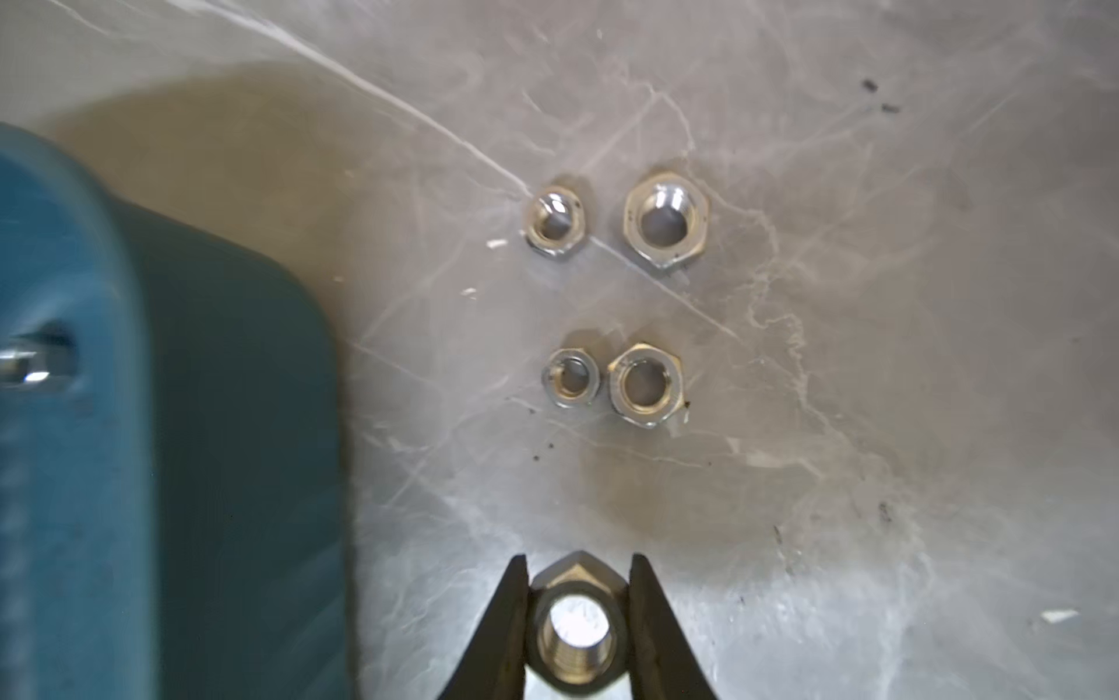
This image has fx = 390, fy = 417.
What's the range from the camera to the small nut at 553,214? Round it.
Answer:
roughly 12 centimeters
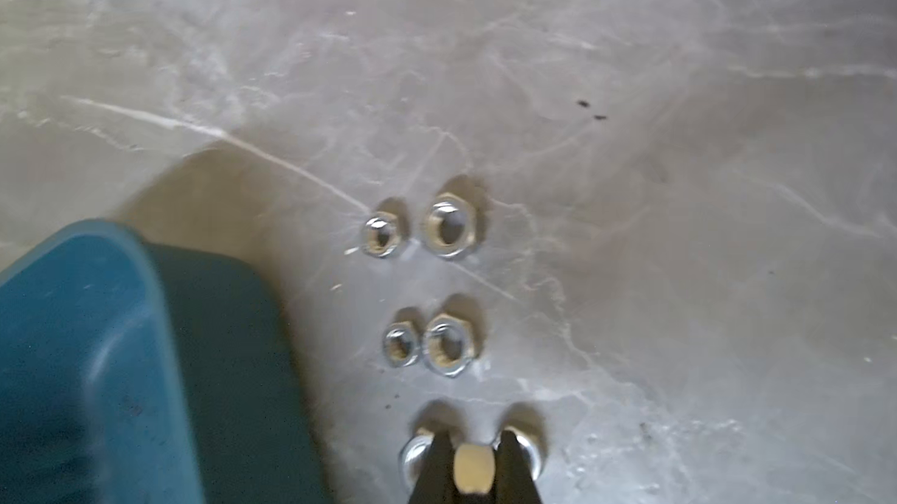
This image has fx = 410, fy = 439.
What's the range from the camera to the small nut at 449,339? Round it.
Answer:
roughly 17 centimeters
